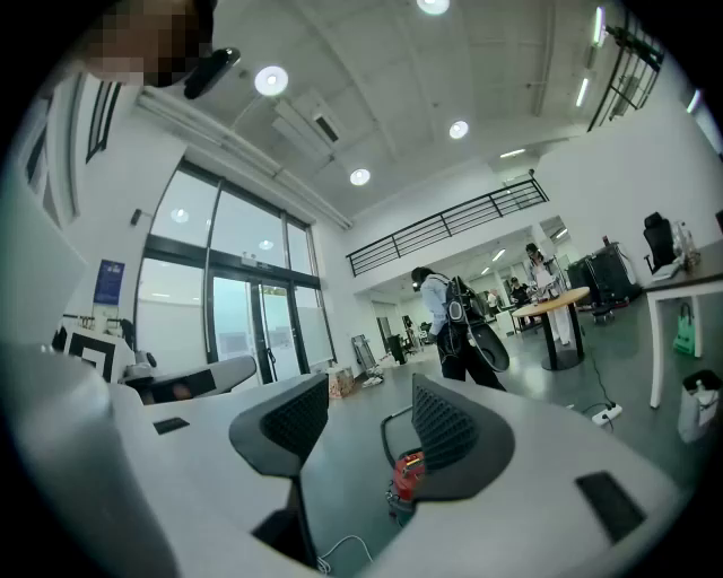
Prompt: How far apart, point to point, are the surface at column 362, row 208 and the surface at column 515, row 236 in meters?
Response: around 4.90 m

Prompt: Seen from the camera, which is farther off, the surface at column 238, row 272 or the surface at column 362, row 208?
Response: the surface at column 362, row 208

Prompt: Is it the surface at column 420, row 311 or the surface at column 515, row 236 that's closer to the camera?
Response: the surface at column 515, row 236

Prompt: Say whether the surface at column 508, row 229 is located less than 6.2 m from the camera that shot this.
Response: yes

